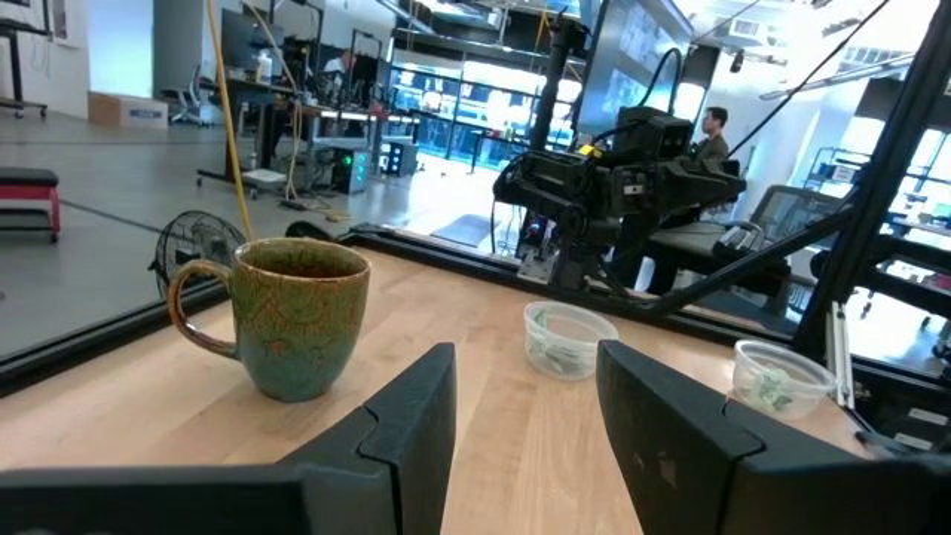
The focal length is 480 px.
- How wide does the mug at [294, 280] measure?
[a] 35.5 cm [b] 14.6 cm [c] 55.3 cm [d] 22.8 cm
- b
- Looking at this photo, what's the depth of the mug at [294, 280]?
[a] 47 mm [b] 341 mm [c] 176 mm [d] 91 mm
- b
